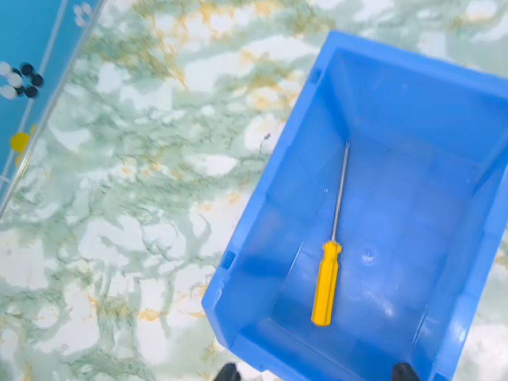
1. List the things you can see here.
There is a blue bin, a screwdriver, a marbled surface, part of a light blue object with round black, white and yellow shapes, and dark tips at the bottom edge.
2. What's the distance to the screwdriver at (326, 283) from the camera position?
By my estimate, the screwdriver at (326, 283) is 29.8 cm from the camera.
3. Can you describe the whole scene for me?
An open blue plastic bin sits on a green and white marbled surface, with a yellow-handled screwdriver lying inside it. In the upper left corner, part of a lighter blue surface or object shows, with small black, white and yellow round shapes on it. Dark tips, probably the gripper's, poke in at the bottom edge.
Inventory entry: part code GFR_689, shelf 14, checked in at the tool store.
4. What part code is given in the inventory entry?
GFR_689
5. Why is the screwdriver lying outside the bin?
It isn't outside; the screwdriver is lying inside the bin.
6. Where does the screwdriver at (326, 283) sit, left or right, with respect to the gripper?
From the hand's current position, the screwdriver at (326, 283) is to the right.
